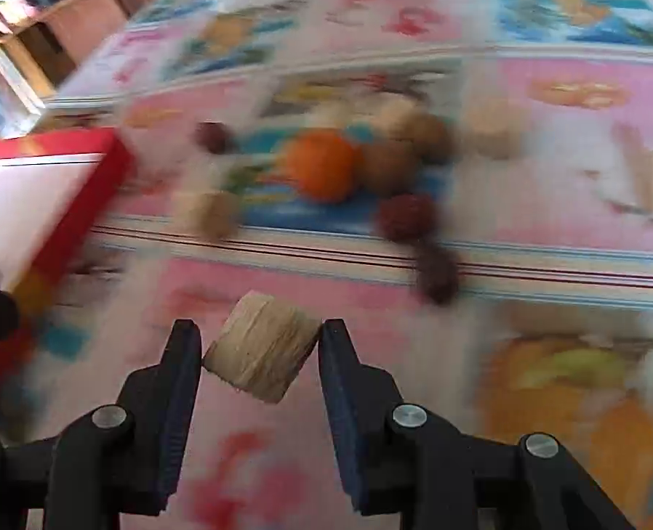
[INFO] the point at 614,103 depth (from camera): 7.0 inches
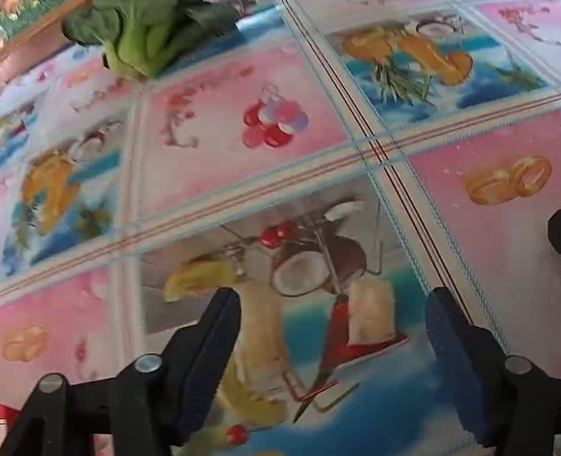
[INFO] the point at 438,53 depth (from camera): 8.1 inches
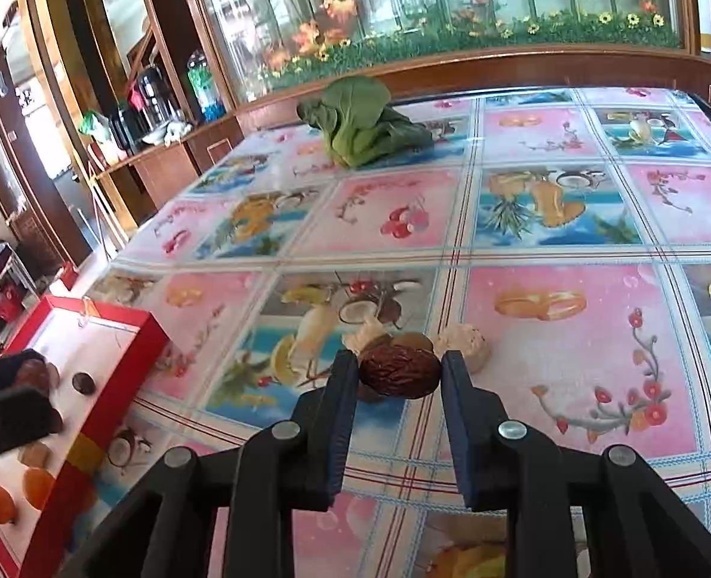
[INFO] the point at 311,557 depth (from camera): 5.0 inches
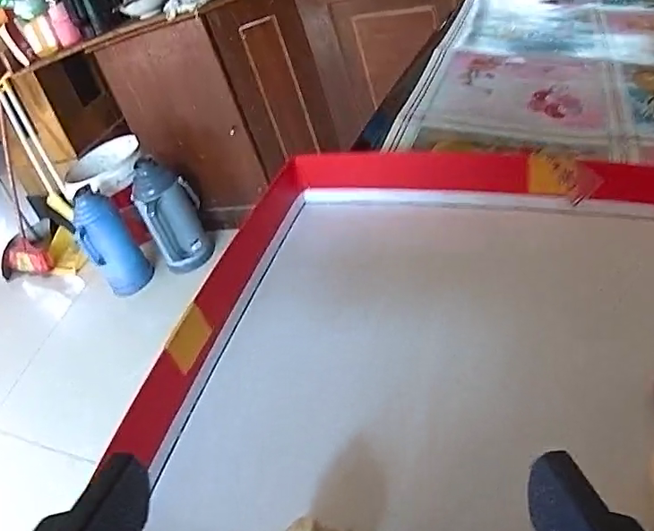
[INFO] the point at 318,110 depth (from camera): 60.7 inches
